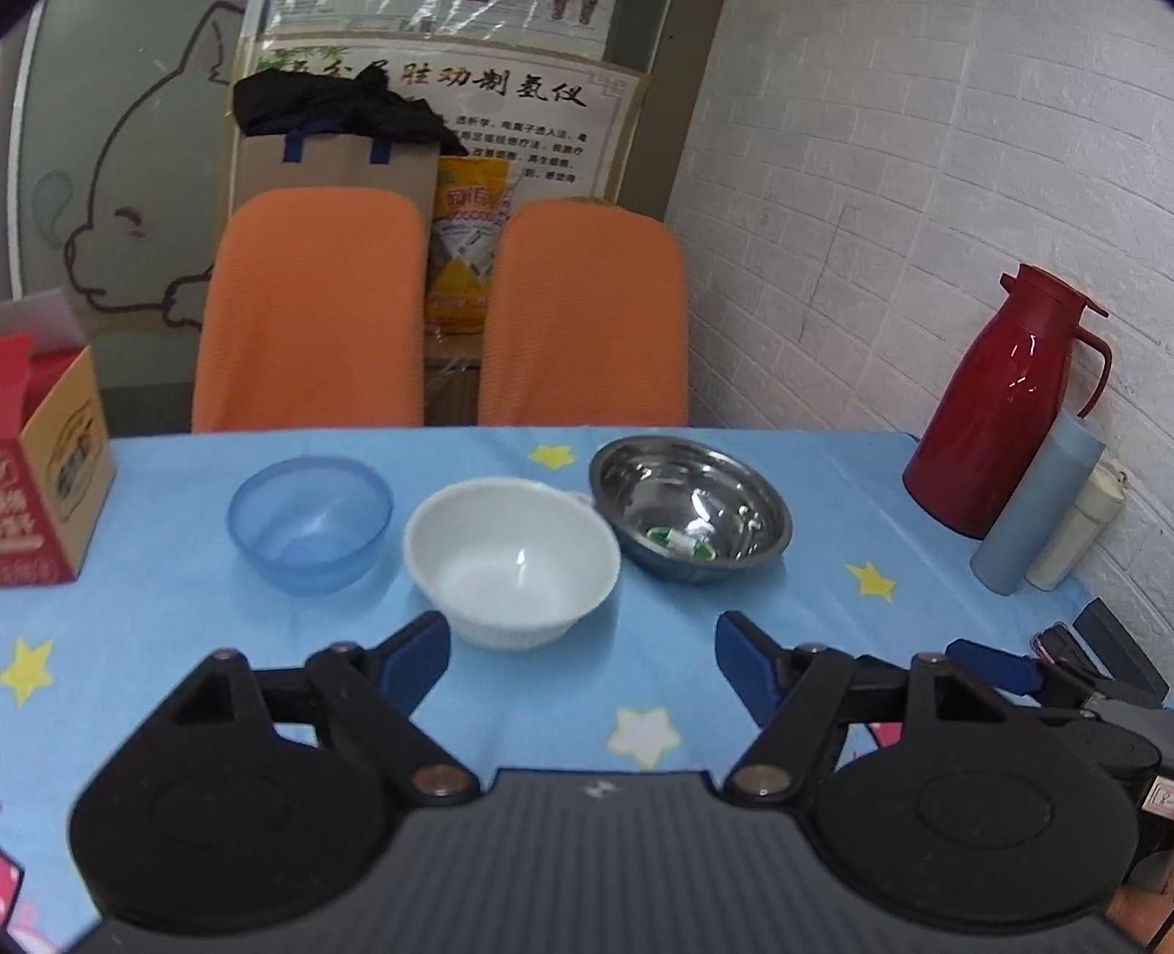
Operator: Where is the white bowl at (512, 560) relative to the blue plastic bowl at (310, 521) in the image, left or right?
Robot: Right
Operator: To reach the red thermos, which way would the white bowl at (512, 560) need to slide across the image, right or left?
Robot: Right
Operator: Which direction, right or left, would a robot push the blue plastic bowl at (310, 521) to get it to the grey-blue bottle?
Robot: Right
